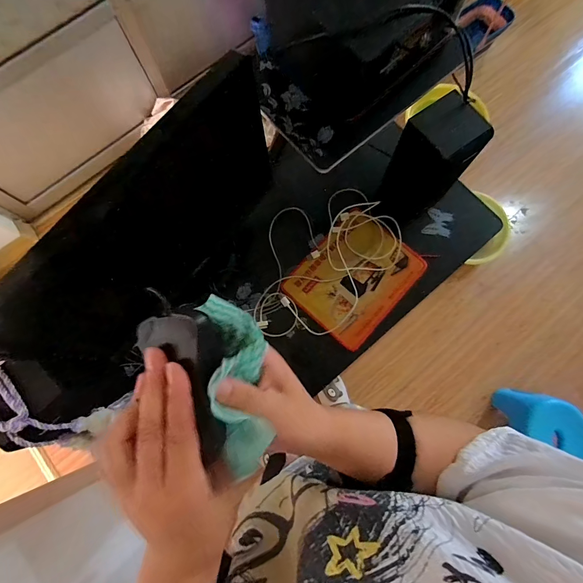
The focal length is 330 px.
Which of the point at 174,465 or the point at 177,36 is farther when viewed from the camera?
the point at 177,36

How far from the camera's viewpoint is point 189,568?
249 millimetres

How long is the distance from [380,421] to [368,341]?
0.40 m

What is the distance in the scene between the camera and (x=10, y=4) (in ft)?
3.34

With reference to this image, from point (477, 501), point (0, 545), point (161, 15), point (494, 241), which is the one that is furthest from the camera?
point (494, 241)

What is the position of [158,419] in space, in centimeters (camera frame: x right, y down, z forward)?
(-8.9, 8.6, 22.4)

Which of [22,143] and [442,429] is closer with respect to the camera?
[442,429]

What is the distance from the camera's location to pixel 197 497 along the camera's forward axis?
223 mm

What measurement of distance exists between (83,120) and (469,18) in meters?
2.00

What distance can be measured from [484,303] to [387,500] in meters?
1.59

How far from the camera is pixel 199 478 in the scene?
0.22m

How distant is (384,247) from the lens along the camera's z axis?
727mm

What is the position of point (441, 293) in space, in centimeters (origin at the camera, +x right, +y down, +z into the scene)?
(68.9, 1.1, 153.0)

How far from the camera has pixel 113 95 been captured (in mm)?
1421

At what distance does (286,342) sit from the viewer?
0.70 metres

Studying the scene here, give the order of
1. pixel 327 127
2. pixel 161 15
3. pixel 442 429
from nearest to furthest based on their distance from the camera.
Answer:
pixel 442 429, pixel 327 127, pixel 161 15

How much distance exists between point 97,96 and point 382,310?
149.0cm

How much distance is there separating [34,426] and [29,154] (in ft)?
4.75

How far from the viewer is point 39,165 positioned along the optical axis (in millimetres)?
1467

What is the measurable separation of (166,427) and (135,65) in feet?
5.33

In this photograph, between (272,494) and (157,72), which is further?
(157,72)

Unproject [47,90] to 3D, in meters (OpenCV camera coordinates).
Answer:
(-0.934, -0.772, 1.274)

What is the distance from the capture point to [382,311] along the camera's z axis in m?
0.71
